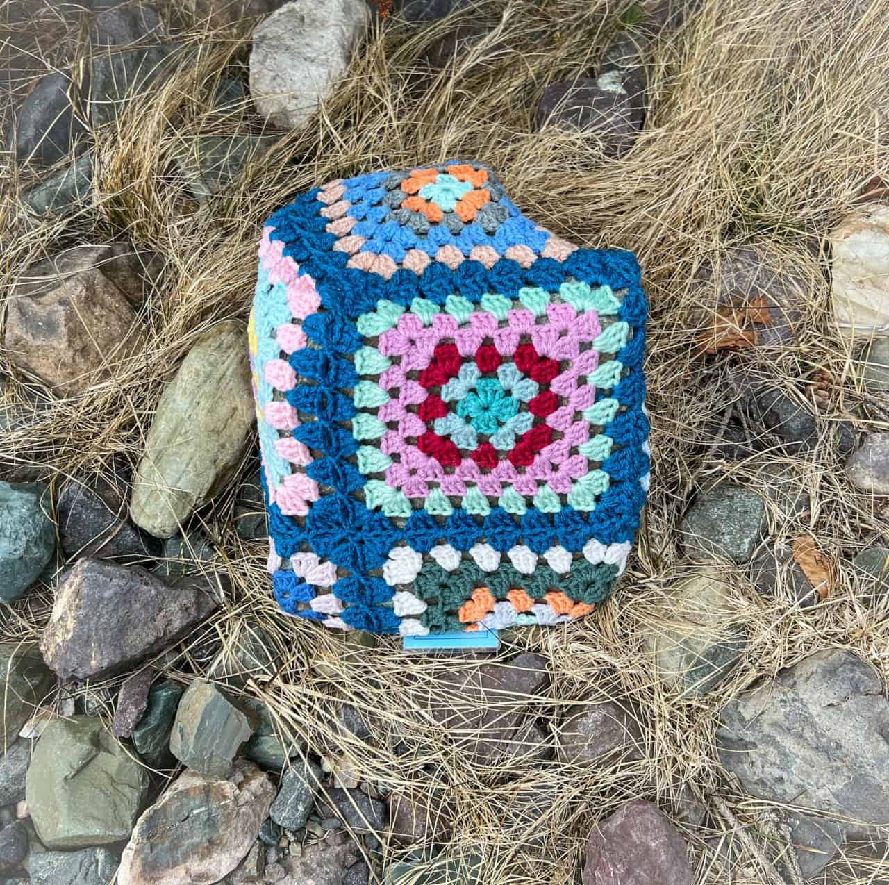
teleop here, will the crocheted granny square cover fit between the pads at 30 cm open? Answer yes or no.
Yes
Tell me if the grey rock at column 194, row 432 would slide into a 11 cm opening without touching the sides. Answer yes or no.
Yes
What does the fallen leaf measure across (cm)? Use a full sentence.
The span of the fallen leaf from edge to edge is 1.5 cm.
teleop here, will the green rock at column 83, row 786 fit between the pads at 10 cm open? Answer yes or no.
Yes
